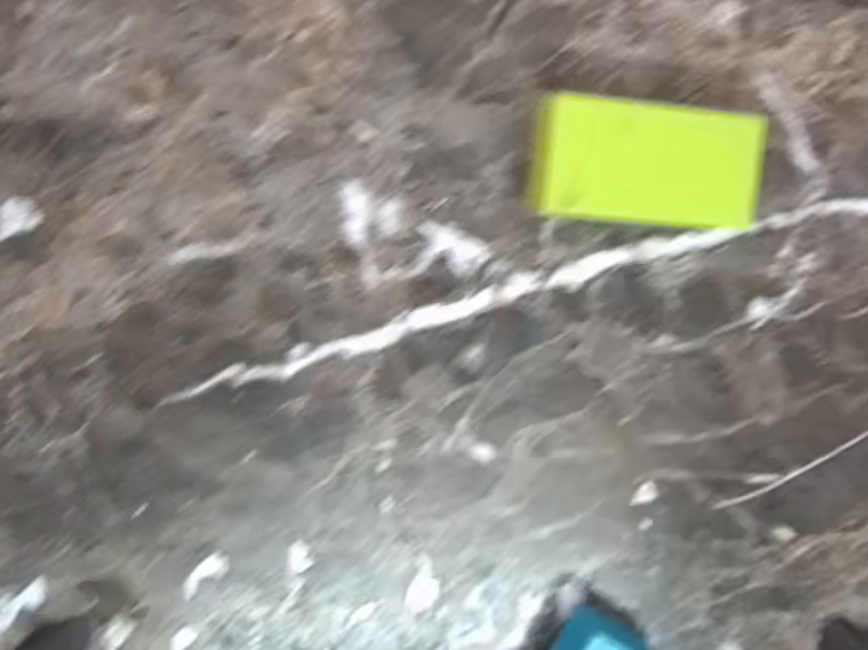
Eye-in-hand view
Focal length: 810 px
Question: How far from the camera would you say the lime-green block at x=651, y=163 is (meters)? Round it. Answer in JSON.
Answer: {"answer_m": 0.22}

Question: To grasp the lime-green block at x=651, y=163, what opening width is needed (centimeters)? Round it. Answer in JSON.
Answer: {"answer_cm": 3}

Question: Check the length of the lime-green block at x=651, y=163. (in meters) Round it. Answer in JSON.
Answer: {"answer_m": 0.06}

